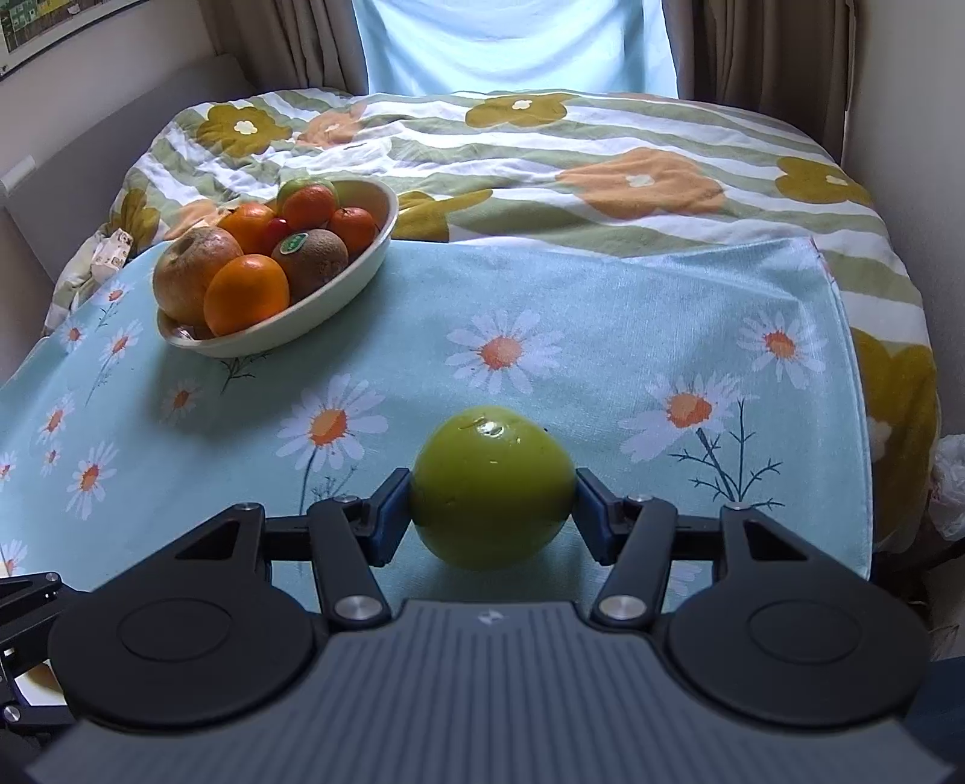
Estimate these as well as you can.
Which way does the cream oval bowl at column 368, row 265 have to go in the picture to reach the green apple at column 492, row 489? Up or down?

down

Robot gripper fingers open to 3 inches: is the green apple at column 492, row 489 too wide to fit between them? Answer yes or no.

no

Is the green apple at column 492, row 489 supposed to come closer to the camera or go farther from the camera to get to the large russet apple at column 193, row 275?

farther

Direction check: does moving the green apple at column 492, row 489 to the large russet apple at column 193, row 275 mean going left or right in the image?

left

Does sliding the green apple at column 492, row 489 across to the cream oval bowl at column 368, row 265 bring it closer to the camera or take it farther from the camera?

farther

Considering the location of the daisy-print cloth at column 603, row 314, what displacement along the camera's left/right, up/down and forward/back would the green sticker at column 294, row 243 need to reach it?

7.4 inches to the right, 2.0 inches down, 1.0 inches back

